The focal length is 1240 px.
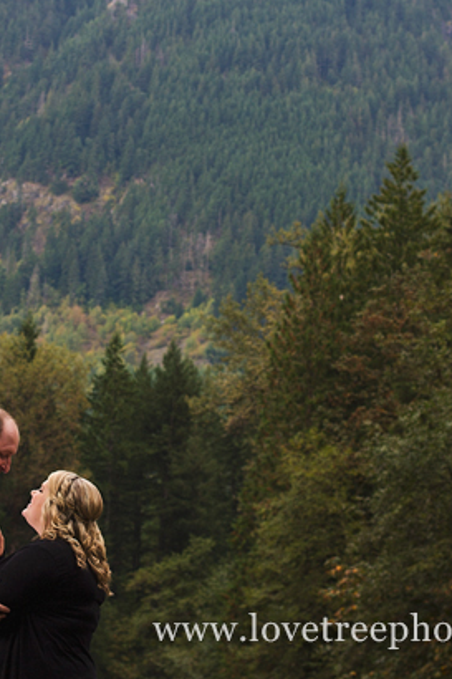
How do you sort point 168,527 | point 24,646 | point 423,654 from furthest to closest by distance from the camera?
point 168,527 → point 423,654 → point 24,646

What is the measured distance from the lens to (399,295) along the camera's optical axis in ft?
119

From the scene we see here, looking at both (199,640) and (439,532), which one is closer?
(439,532)

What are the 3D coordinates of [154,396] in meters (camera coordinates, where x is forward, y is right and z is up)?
(65.07, -3.73, -2.94)

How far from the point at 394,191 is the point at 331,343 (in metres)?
9.51

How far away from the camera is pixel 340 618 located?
26.7 metres

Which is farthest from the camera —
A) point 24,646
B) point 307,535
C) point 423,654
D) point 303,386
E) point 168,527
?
point 168,527

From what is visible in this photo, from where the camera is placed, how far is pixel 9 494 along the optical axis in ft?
196

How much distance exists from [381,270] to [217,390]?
2584cm

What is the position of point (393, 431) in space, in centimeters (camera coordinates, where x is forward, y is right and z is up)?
(2973, 390, -212)

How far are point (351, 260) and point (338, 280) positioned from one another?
435cm

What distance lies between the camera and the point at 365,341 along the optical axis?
35814mm

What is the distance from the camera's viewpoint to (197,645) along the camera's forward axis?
44.5m

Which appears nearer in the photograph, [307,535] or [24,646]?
[24,646]

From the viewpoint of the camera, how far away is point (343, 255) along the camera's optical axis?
1793 inches

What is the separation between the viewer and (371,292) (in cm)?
3737

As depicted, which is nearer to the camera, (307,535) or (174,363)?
(307,535)

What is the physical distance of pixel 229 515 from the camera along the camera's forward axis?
61.6 m

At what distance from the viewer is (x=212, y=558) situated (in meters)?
59.2

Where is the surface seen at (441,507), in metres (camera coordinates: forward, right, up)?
(22.89, 3.83, -2.97)

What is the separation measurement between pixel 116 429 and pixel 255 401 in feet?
46.3

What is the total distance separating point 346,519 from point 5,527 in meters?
27.7

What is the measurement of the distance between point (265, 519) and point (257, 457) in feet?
23.2
